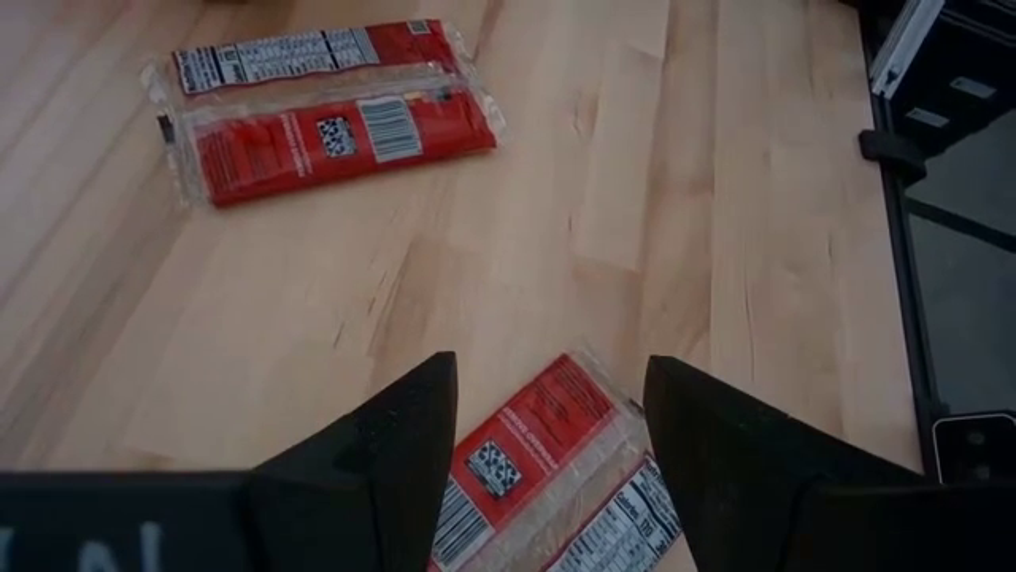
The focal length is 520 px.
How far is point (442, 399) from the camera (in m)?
0.087
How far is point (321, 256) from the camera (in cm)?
27.1
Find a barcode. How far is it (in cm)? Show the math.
Pixel: (392, 134)
Endpoints: (369, 135), (413, 120)
Span in pixels = √((413 - 369)² + (135 - 120)²) = 46 px
Actual span ≈ 2.7 cm
Depth = focal length · actual span / span in pixels = 520 · 2.7 / 46 = 30.5 cm
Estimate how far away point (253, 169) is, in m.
0.266
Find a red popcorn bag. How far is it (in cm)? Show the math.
Pixel: (305, 110)
Endpoints: (164, 136), (475, 72)
Span in pixels = √((475 - 164)² + (136 - 72)²) = 318 px
Actual span ≈ 18.4 cm
Depth = focal length · actual span / span in pixels = 520 · 18.4 / 318 = 30.1 cm
